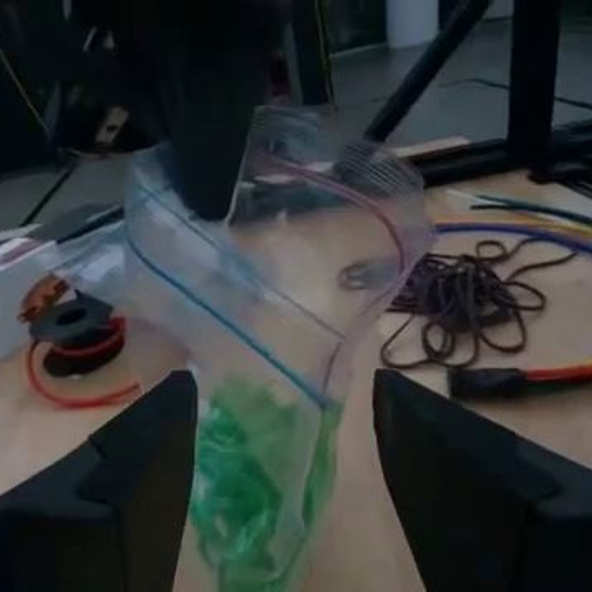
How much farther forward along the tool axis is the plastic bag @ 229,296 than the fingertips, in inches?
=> around 2.4 in
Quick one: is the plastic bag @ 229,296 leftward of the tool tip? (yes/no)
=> yes
